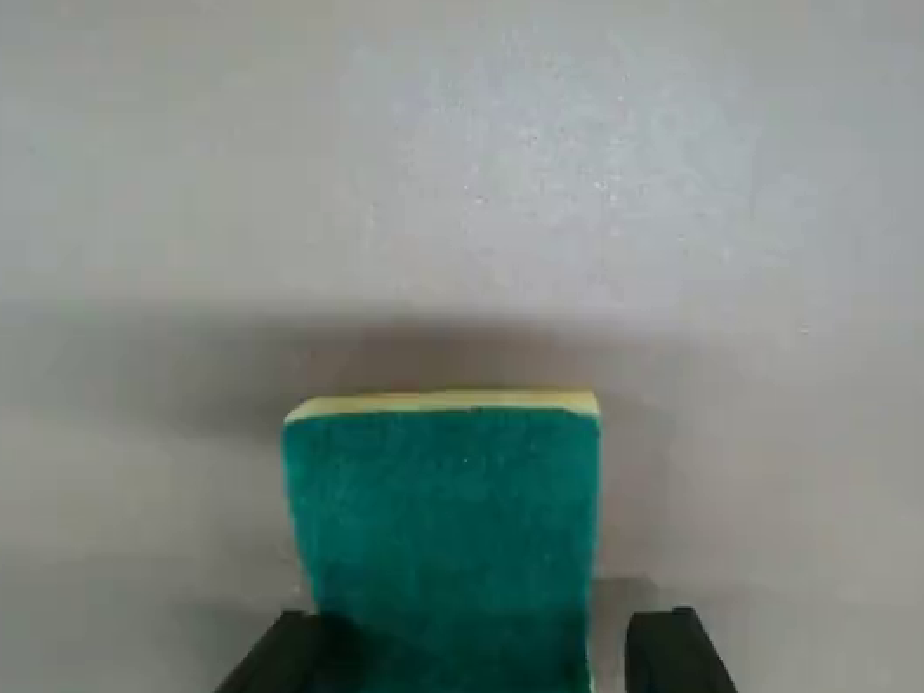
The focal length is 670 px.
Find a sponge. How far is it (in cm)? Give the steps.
Pixel: (443, 506)
Opposite edges: (320, 608), (587, 606)
Apparent size = √((587 - 320)² + (608 - 606)²) = 267 px
Actual size ≈ 5.8 cm
Depth = focal length · actual size / apparent size = 670 · 5.8 / 267 = 14.6 cm
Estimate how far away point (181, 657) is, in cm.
17.3
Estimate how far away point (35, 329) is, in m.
0.15
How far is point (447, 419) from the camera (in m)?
0.13
